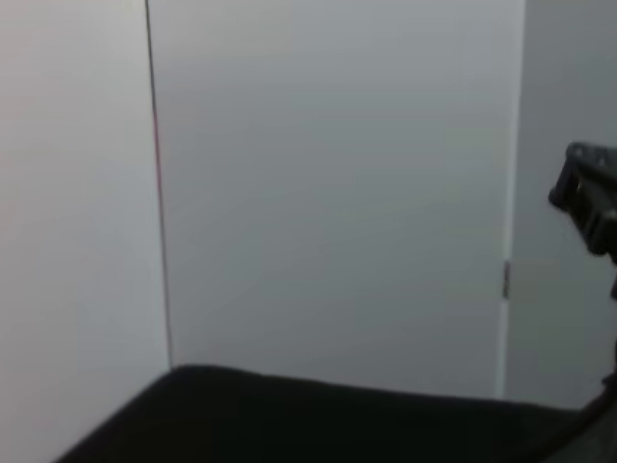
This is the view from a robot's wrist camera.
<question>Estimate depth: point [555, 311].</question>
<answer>95.7 cm</answer>
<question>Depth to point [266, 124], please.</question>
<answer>95.0 cm</answer>
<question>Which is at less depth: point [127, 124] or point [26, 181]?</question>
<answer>point [26, 181]</answer>
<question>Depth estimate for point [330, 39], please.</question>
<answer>91.6 cm</answer>
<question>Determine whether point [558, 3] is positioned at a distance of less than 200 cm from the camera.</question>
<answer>yes</answer>
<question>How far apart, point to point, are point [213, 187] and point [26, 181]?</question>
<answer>23.9 cm</answer>
